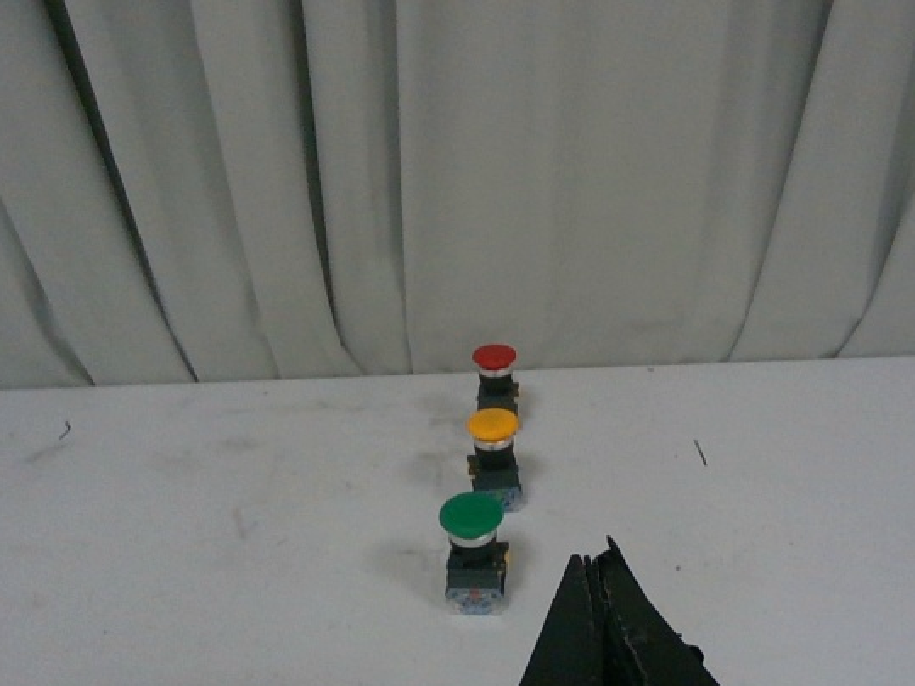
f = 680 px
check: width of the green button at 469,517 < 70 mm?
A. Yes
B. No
A
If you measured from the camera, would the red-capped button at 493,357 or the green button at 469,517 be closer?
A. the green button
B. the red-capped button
A
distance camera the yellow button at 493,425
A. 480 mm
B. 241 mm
A
